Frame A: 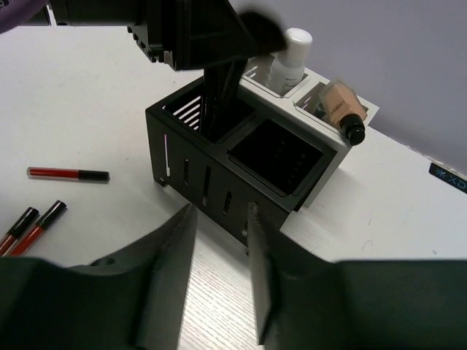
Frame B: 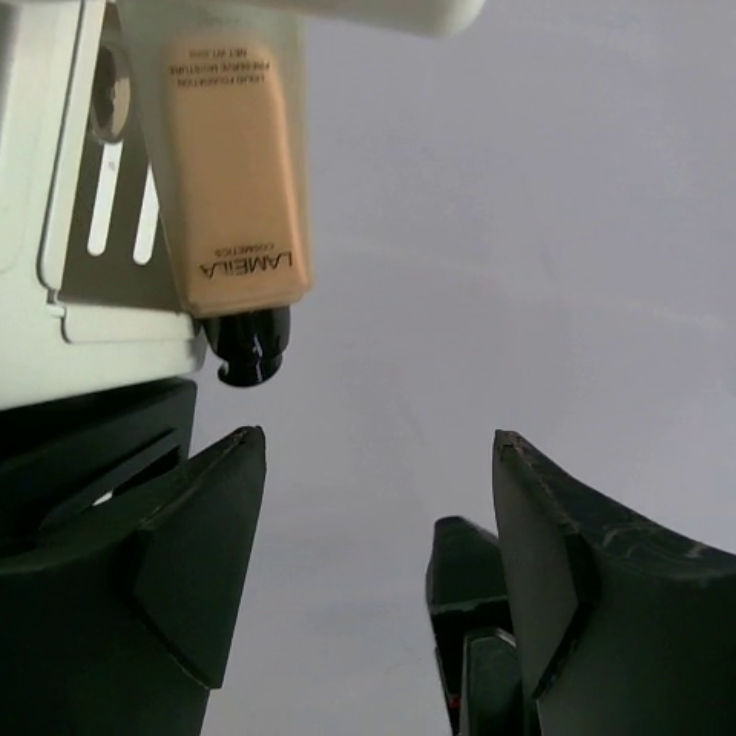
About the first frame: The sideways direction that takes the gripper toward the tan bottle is right.
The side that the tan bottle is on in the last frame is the left.
